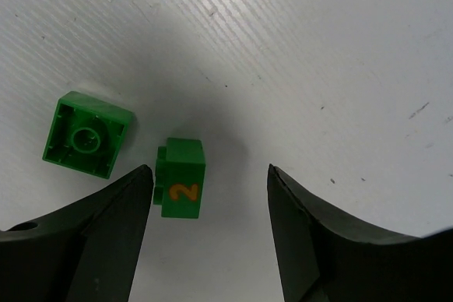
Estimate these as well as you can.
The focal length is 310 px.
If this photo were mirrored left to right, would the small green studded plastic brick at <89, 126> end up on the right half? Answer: Yes
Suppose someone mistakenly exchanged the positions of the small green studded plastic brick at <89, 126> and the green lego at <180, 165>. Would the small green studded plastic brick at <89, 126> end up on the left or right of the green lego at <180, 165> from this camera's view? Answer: Right
